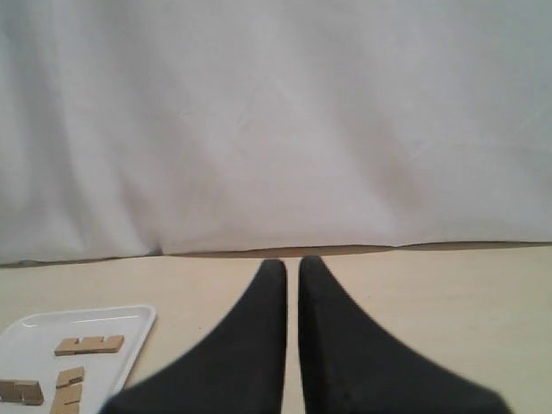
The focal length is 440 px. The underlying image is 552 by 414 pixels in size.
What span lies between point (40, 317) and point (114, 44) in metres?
0.408

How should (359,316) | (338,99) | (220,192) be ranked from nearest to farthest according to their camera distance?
(359,316), (338,99), (220,192)

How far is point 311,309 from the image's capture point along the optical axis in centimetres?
9.0

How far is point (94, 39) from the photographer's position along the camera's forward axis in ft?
2.174

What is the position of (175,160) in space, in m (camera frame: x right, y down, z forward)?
(-0.166, -0.077, 0.727)

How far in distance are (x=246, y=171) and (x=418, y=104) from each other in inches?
11.09

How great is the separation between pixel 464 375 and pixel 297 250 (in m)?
0.356

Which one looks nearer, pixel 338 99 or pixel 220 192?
pixel 338 99

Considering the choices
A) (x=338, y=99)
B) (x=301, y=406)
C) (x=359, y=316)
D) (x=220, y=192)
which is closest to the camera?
(x=359, y=316)

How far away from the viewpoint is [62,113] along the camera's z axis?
2.362 feet

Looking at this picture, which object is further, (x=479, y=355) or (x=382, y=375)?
(x=479, y=355)

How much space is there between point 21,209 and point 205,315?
17.00 inches

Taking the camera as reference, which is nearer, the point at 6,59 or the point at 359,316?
the point at 359,316

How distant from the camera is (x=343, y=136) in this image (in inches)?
26.49

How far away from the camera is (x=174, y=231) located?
2.566 ft

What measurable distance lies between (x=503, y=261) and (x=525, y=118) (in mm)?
212

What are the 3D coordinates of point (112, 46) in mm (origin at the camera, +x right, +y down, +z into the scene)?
(-248, -244, 663)

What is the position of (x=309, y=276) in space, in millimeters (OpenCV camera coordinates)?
(8, 16, 103)

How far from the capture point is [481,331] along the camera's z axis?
0.519 metres

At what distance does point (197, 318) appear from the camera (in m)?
0.597

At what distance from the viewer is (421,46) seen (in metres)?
0.604

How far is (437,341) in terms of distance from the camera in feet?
1.672

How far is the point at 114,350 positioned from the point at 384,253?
43.2 cm
